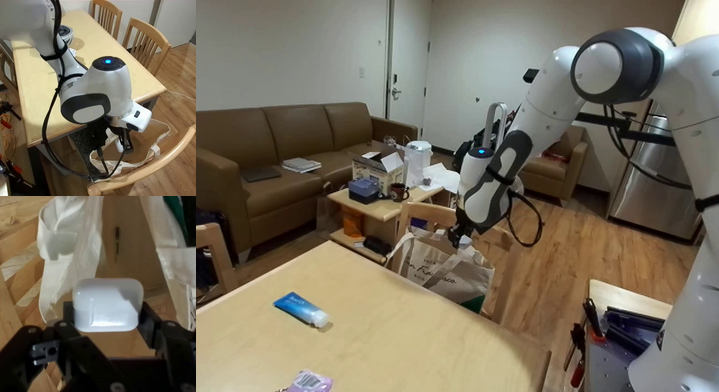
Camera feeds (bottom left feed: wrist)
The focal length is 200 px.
Q1. Check whether the width of the glossy rounded case at (107, 302) is under 3 cm. Reply YES or NO.
A1. NO

Q2. How far does the camera sit from the glossy rounded case at (107, 302)? Tell me briefly.
A2. About 15.0 cm.

